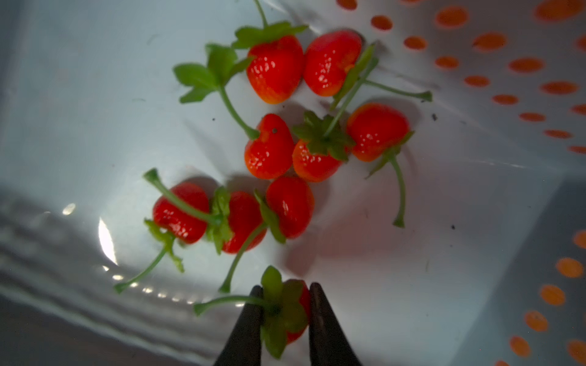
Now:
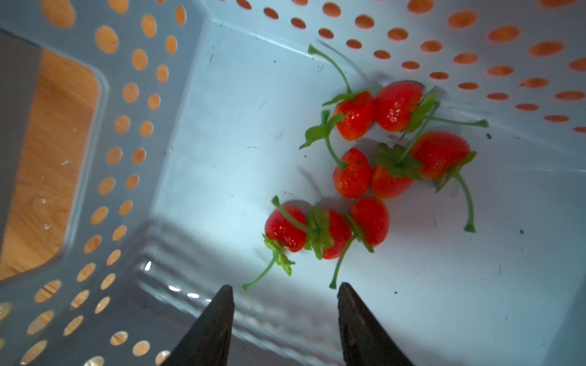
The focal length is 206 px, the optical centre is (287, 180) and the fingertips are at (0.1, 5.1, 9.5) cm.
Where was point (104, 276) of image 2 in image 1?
out of view
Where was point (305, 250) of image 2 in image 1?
[203, 241]
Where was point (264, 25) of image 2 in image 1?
out of view
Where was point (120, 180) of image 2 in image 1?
out of view
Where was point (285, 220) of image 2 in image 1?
[173, 204]
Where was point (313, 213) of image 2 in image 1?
[217, 196]
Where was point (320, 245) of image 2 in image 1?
[220, 237]
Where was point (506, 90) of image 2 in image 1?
[457, 53]
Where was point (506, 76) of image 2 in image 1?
[458, 26]
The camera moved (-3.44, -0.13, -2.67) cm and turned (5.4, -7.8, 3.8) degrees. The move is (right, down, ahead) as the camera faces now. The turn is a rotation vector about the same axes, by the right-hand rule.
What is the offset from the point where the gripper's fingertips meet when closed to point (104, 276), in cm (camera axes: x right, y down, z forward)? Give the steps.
Same point in image 1: out of view, so can't triangulate
Depth ≈ 11.9 cm
Right of the camera ≈ -10.6 cm
Down from the camera ≈ 5.2 cm
Offset = (right, down, depth) − fingertips = (-10.6, 5.2, 11.9) − (0.1, 5.1, 9.5) = (-10.7, 0.1, 2.4) cm
Between the fingers? no
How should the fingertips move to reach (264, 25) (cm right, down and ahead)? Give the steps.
Same point in image 1: out of view, so can't triangulate
Depth ≈ 11.8 cm
Right of the camera ≈ -1.4 cm
Down from the camera ≈ -8.3 cm
Offset = (right, down, depth) − fingertips = (-1.4, -8.3, 11.8) − (0.1, 5.1, 9.5) = (-1.5, -13.4, 2.3) cm
Between the fingers? no
